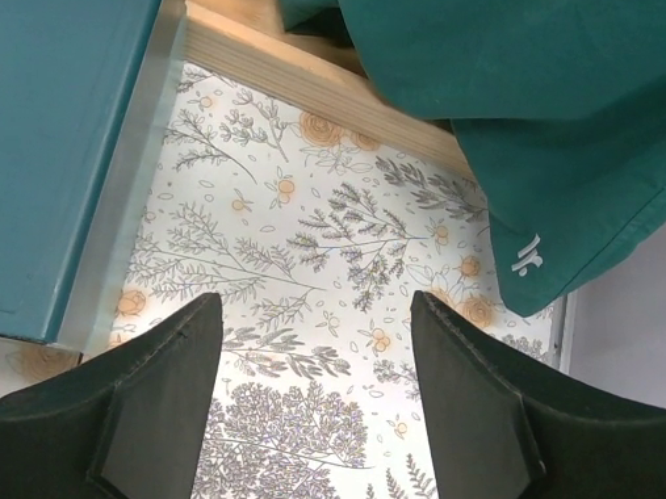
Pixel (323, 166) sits 42.6 centimeters from the camera.
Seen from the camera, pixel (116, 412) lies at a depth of 7.3 centimeters.
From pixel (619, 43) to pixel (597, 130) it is 7.4 centimeters.
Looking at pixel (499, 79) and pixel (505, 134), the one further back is pixel (505, 134).
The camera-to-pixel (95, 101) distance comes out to 22.0 centimeters.
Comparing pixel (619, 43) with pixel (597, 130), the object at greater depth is pixel (597, 130).
